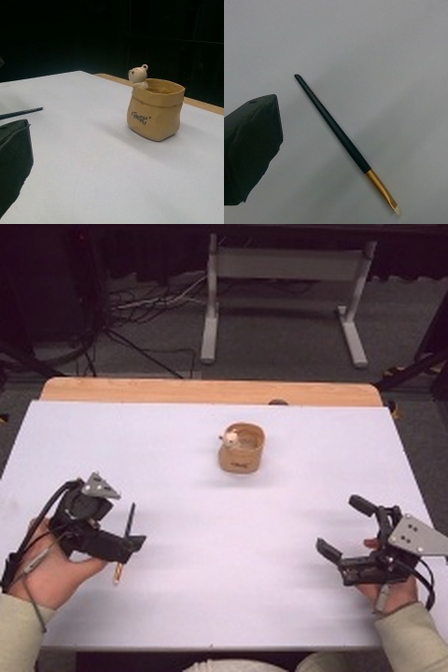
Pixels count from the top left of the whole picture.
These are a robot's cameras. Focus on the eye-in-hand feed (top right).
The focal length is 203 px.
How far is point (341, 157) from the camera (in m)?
0.174
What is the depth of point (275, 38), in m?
0.204
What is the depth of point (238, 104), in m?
0.184
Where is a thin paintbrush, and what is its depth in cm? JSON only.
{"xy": [345, 142], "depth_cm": 17.6}
